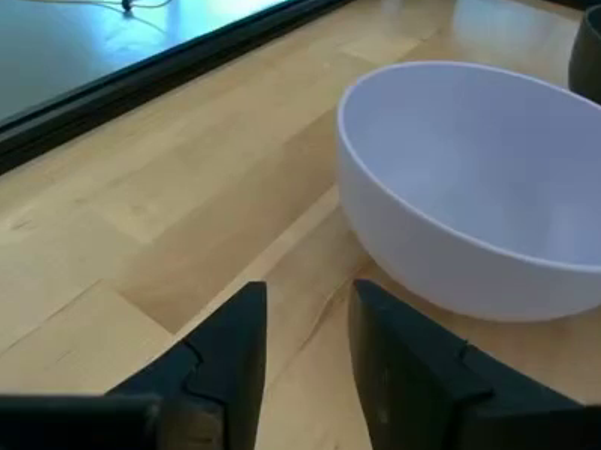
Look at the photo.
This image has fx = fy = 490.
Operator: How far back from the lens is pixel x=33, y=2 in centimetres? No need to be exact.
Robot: 248 cm
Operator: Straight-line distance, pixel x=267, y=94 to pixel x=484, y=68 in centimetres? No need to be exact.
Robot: 16 cm
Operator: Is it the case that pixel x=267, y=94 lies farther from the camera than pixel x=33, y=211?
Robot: yes
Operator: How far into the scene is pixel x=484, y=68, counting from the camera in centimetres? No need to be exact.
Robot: 27 cm
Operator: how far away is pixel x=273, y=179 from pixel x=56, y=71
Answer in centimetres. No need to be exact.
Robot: 209 cm
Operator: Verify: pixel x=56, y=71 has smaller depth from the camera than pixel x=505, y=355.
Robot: no
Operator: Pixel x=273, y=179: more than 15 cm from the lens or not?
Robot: yes
